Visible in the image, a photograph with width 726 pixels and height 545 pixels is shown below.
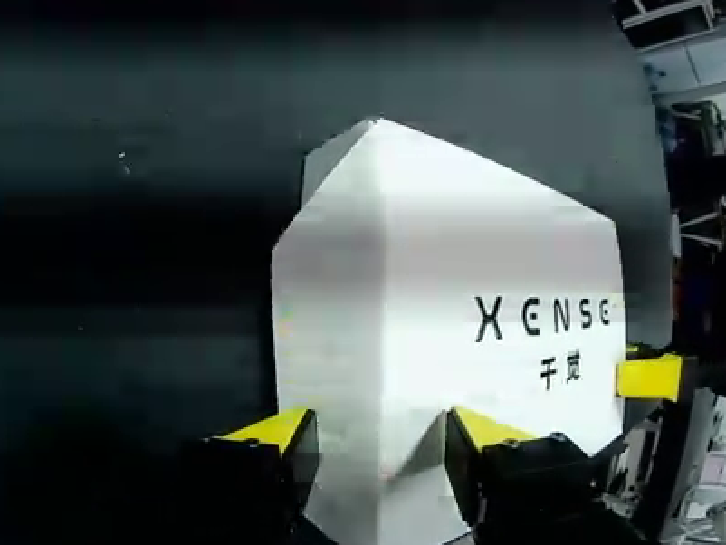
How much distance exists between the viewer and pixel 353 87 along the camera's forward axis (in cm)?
15.1

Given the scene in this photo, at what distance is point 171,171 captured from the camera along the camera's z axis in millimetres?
110

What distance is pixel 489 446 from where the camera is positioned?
0.078 meters

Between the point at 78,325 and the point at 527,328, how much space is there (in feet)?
0.507

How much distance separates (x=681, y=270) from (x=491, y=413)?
4438mm

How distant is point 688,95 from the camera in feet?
9.015

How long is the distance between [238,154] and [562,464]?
131 millimetres

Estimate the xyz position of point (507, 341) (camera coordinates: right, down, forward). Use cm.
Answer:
(5.1, 2.4, 12.7)

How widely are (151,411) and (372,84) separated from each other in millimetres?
156

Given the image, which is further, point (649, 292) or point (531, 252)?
point (649, 292)

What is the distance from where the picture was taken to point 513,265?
131 millimetres

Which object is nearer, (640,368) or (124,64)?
(124,64)

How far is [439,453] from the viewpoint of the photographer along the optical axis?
10.6 cm

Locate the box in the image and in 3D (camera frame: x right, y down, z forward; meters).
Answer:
(453, 299), at (0.027, 0.008, 0.112)

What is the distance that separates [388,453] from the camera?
9.5 cm

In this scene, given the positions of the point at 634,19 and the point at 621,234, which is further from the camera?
the point at 634,19

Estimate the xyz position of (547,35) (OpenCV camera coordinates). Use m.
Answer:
(0.164, -0.216, 0.268)

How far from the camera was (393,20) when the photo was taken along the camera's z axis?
0.166 meters
